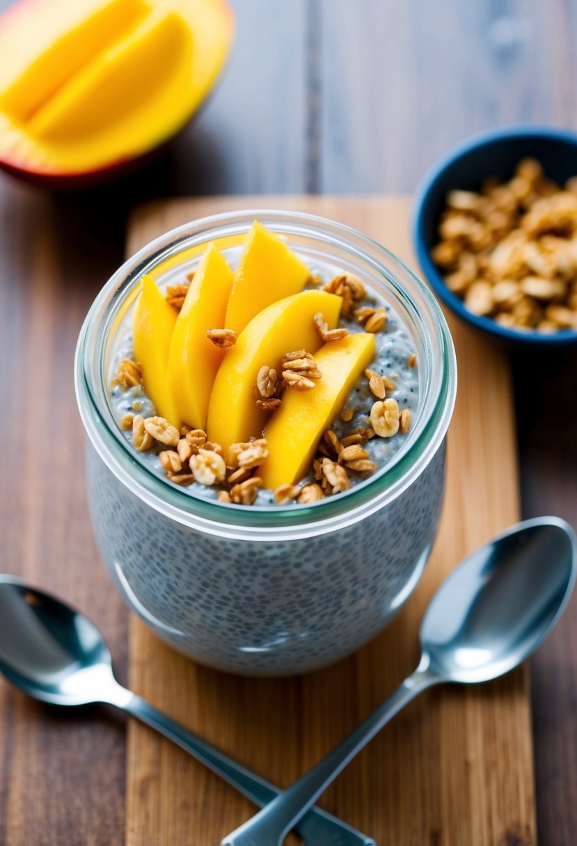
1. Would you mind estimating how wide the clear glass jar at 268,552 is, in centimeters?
about 8.6 cm
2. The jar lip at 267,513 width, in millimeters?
about 89 mm
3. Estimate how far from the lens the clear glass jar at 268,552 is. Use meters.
about 0.324 m
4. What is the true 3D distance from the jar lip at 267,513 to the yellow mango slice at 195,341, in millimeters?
about 46 mm
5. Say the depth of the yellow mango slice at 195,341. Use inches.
about 12.9 in
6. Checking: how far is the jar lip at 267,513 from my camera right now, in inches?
about 12.2 in
